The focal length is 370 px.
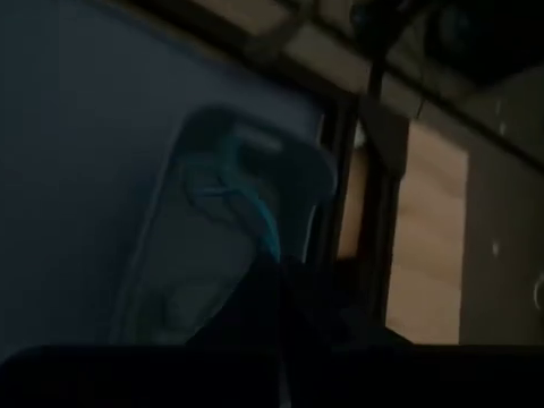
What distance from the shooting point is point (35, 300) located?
18.8 centimetres

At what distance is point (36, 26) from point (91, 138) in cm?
7.8

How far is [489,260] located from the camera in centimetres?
177.8

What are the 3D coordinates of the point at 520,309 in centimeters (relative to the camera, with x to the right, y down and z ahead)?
(116.9, 50.1, 181.8)

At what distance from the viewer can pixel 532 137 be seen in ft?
7.26

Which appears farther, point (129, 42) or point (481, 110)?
point (481, 110)

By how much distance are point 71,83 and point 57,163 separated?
53 millimetres

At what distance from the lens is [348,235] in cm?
29.7

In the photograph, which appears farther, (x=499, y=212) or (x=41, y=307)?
(x=499, y=212)

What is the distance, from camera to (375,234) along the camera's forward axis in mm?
295

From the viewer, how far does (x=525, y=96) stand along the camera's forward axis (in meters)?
2.27

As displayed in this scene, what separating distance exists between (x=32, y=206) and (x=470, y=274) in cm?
182.5

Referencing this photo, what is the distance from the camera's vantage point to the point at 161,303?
22.1 cm

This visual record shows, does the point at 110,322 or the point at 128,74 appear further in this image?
the point at 128,74

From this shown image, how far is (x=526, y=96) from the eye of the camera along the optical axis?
227.5 cm

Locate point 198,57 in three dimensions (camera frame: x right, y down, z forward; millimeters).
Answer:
(-55, -109, 272)

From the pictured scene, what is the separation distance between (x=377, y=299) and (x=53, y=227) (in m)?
0.23

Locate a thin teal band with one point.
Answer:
(266, 223)
